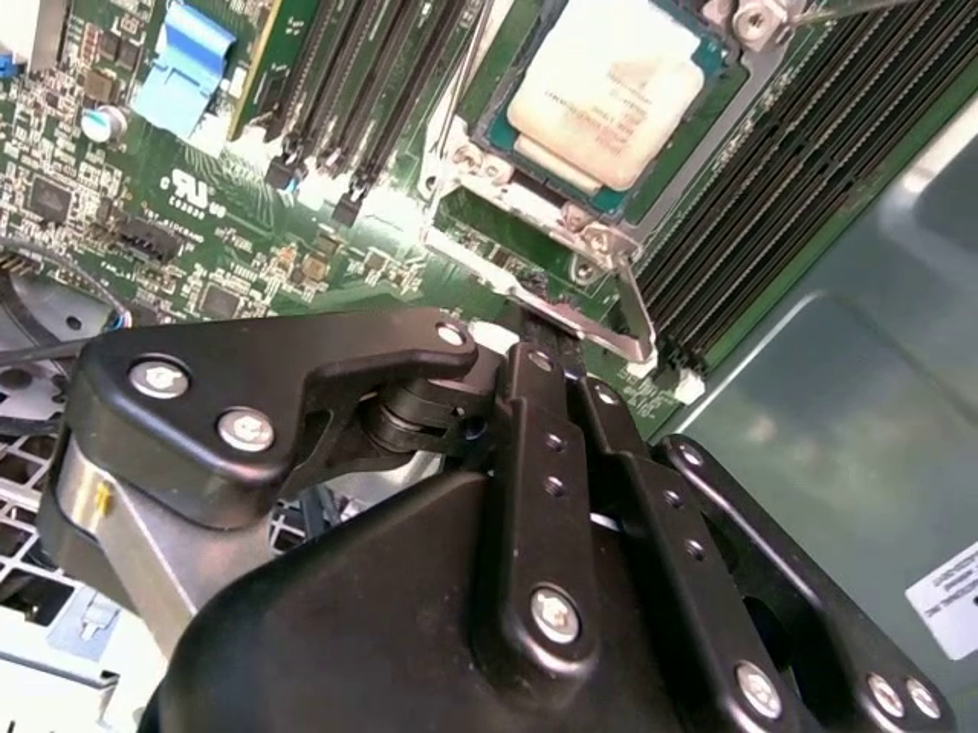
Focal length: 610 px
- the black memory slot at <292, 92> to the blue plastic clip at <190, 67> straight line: 2.9cm
